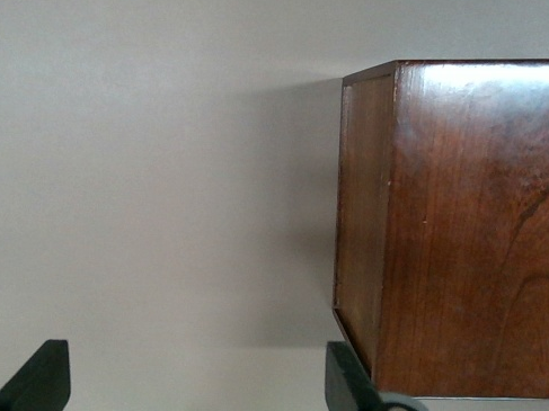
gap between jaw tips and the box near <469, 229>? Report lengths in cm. Approximately 36.0 cm
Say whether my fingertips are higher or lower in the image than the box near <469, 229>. Lower
